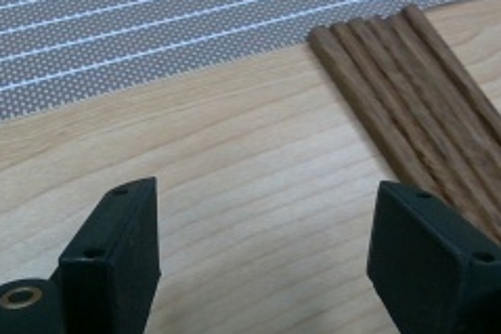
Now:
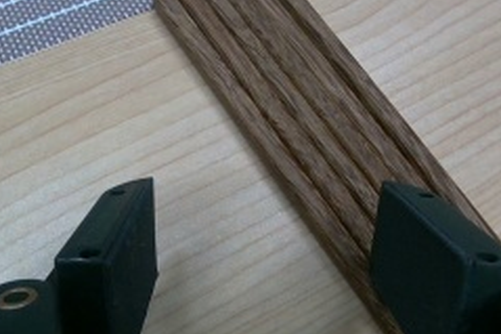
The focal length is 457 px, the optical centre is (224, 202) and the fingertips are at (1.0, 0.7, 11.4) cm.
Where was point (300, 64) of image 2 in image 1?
[449, 112]
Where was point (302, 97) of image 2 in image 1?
[452, 144]
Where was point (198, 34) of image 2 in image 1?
[355, 72]
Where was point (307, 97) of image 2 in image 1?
[456, 145]
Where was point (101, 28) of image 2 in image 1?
[260, 53]
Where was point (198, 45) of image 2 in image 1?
[355, 82]
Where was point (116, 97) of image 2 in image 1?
[274, 122]
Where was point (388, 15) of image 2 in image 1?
out of view
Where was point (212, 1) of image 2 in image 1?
[365, 42]
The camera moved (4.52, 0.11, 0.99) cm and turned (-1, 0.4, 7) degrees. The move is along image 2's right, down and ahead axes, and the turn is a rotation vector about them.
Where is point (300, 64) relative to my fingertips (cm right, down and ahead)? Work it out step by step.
Same point in image 1: (449, 112)
Lens distortion: small
With the camera's turn undone = (449, 112) rotated by (1, -0.4, -7) degrees = (433, 77)
Disparity in x = 433 - 300 = 133 px
Pixels from centre = 433 - 224 = 209 px
Depth = (focal length * move right - pixels from centre * move ahead) / disparity = (457 * 4.52 - 209 * 0.99) / 133 = (2065.64 - 206.91) / 133 = 1858.73 / 133 = 14.0 cm
Right of the camera = (x - centre x) * depth / focal length = (300 - 224) * 14.0 / 457 = 2.3 cm
Down from the camera = (y - centre y) * depth / focal length = (64 - 202) * 14.0 / 457 = -4.2 cm
Offset = (right, down, depth) - fingertips = (2.3, -4.2, 14.0) - (1.0, 0.7, 11.4) = (1.3, -4.9, 2.6) cm
Between the fingers? no
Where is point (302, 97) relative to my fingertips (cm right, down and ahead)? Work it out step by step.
Same point in image 1: (452, 144)
Lens distortion: small
With the camera's turn undone = (452, 144) rotated by (1, -0.4, -7) degrees = (439, 109)
Disparity in x = 439 - 302 = 137 px
Pixels from centre = 439 - 224 = 215 px
Depth = (focal length * move right - pixels from centre * move ahead) / disparity = (457 * 4.52 - 215 * 0.99) / 137 = (2065.64 - 212.85) / 137 = 1852.79 / 137 = 13.5 cm
Right of the camera = (x - centre x) * depth / focal length = (302 - 224) * 13.5 / 457 = 2.3 cm
Down from the camera = (y - centre y) * depth / focal length = (97 - 202) * 13.5 / 457 = -3.1 cm
Offset = (right, down, depth) - fingertips = (2.3, -3.1, 13.5) - (1.0, 0.7, 11.4) = (1.3, -3.8, 2.1) cm
Between the fingers? no
